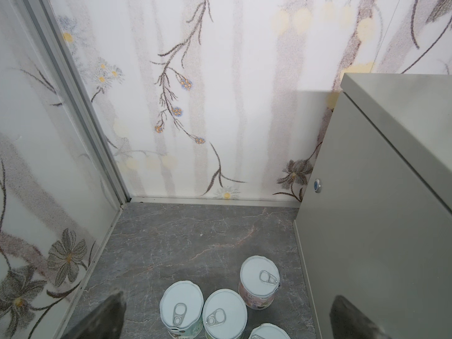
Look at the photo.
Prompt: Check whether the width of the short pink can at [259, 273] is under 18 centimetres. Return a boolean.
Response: True

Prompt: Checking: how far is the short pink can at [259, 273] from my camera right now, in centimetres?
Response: Roughly 39.6 centimetres.

